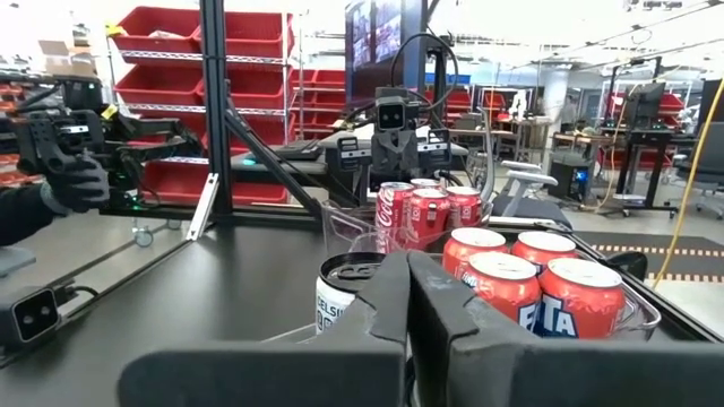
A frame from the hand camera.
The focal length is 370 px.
Operator: Is the spot at 593,36 or is the spot at 644,127 the farther one from the camera? Answer in a sentence.
Robot: I'd go with the spot at 593,36.
Operator: Any idea how far the spot at 593,36 is from the spot at 591,311? Answer in a sentence.
Robot: I'd say 5.19 m.
Operator: Judging by depth only, is the spot at 576,92 nearer to the viewer than the spot at 591,311?
Robot: No
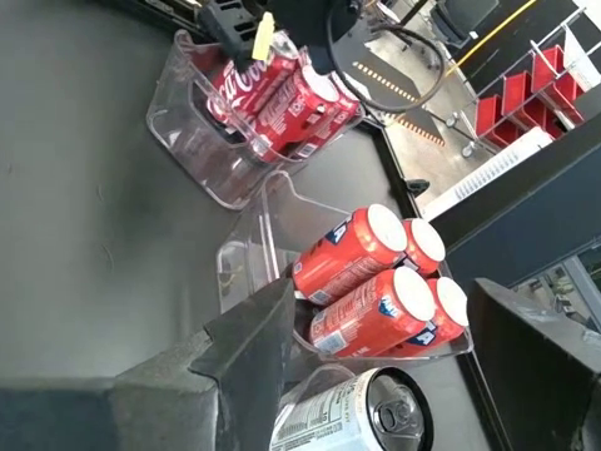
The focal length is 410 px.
Operator: Is the spot at 210,291 or is the spot at 11,274 the farther one from the camera? Answer in a sentence.
Robot: I'd go with the spot at 210,291.
Operator: Any idea how far the spot at 11,274 is from the spot at 546,336? Answer in a sentence.
Robot: I'd say 0.34 m.
Operator: Judging by depth only, is the spot at 274,103 nearer to the viewer than the spot at 63,267?
Robot: No
